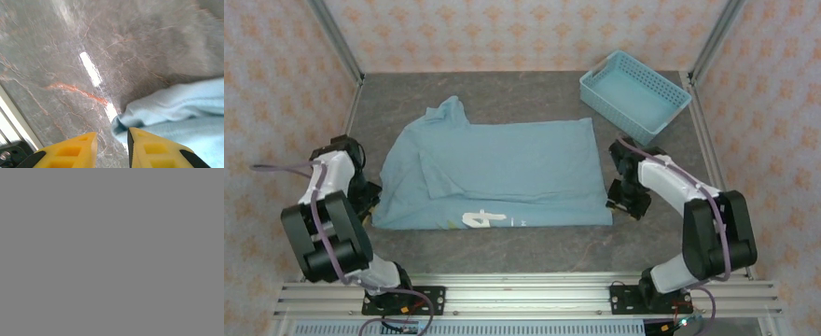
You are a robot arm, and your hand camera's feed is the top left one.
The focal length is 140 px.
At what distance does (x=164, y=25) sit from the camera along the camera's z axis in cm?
11.0

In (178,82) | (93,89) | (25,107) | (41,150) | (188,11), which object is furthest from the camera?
(25,107)

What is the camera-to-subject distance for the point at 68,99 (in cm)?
15.7

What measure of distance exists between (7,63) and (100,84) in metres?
0.113

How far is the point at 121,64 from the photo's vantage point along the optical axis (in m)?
0.129

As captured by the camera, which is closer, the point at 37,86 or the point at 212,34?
the point at 212,34

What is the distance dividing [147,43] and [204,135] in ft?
0.303

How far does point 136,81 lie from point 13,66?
0.139 meters

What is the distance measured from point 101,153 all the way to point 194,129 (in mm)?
113

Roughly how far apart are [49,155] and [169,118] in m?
0.100

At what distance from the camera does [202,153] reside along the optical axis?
126 millimetres

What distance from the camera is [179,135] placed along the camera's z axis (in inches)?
4.68

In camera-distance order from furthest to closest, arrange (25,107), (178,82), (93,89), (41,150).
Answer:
(25,107) → (93,89) → (178,82) → (41,150)

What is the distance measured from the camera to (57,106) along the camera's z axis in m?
0.164

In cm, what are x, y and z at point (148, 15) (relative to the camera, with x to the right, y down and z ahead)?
(3.0, -5.5, 11.0)

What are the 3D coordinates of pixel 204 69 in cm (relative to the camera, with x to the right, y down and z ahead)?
(7.9, -1.3, 11.5)

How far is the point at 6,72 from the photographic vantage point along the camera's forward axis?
162 mm

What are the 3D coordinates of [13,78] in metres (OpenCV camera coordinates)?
(-0.115, -0.007, 0.163)

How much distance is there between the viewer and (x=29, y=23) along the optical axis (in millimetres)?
134

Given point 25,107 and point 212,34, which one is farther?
point 25,107

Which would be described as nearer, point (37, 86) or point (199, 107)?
point (199, 107)

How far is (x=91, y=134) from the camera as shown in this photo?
0.281ft

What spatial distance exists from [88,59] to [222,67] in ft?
0.377
